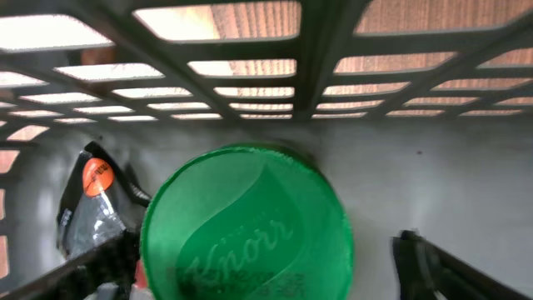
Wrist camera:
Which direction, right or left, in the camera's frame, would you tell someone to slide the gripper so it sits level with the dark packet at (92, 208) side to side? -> Left.
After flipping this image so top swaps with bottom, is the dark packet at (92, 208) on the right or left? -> Left.
